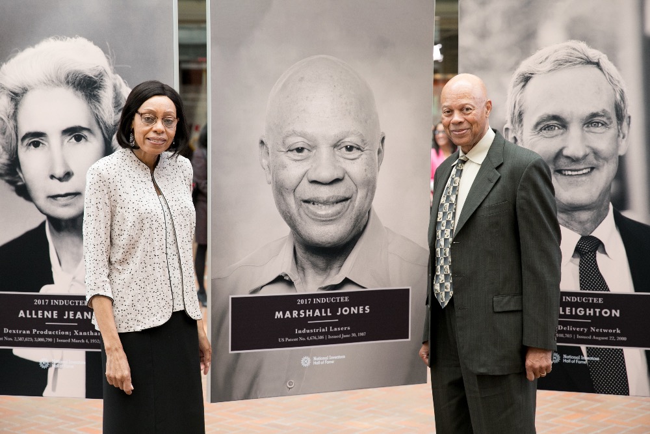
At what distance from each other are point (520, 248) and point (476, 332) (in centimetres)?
37

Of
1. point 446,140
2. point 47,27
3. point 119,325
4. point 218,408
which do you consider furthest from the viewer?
point 446,140

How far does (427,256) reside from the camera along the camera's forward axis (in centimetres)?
395

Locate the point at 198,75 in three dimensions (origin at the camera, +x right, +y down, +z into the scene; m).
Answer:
(-2.54, -2.85, 13.63)

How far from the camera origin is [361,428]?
14.4 ft

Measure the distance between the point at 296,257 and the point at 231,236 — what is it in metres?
0.39

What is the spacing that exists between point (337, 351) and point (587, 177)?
1728 millimetres

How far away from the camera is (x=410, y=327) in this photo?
13.0 feet

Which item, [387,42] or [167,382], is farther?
[387,42]

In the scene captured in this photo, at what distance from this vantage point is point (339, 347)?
384 cm

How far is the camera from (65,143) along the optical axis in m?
3.62

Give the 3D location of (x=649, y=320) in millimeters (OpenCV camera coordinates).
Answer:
(1822, 580, 3805)

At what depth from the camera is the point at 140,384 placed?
2.47 m

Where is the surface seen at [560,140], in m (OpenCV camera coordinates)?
(1.34, -0.43, 3.86)

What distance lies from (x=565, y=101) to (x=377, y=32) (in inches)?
44.7

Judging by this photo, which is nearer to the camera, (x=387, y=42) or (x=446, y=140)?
(x=387, y=42)

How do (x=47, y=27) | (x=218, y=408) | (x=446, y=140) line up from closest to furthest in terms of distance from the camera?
(x=47, y=27) → (x=218, y=408) → (x=446, y=140)

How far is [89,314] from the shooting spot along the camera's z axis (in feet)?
12.1

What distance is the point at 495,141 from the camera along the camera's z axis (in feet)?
9.01

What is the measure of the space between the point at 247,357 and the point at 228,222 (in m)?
0.75

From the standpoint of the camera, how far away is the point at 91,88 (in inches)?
143

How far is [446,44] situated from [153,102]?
35.9ft

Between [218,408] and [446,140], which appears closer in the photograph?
[218,408]
